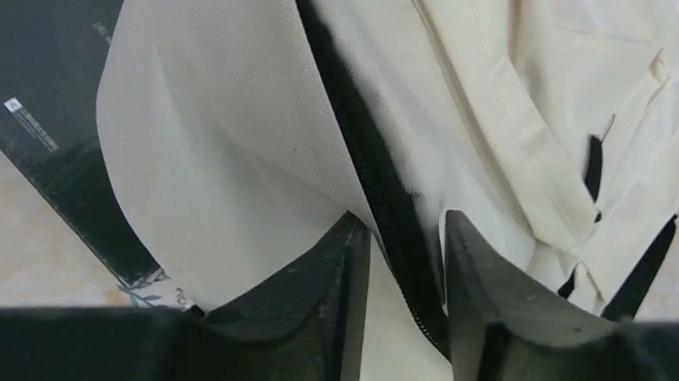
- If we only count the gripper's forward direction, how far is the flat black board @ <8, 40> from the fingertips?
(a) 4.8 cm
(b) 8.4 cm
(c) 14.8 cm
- (b) 8.4 cm
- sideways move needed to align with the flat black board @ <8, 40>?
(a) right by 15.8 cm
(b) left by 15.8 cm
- (b) left by 15.8 cm
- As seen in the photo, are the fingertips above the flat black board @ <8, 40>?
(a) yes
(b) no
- (b) no
